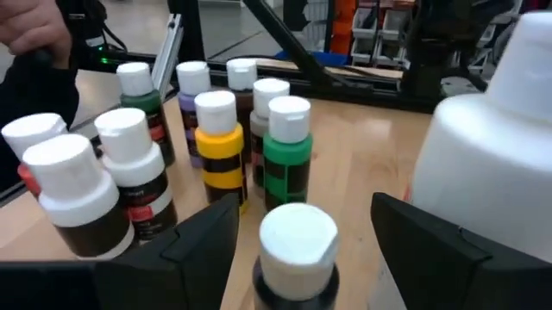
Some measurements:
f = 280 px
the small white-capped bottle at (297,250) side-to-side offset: left by 0.004 m
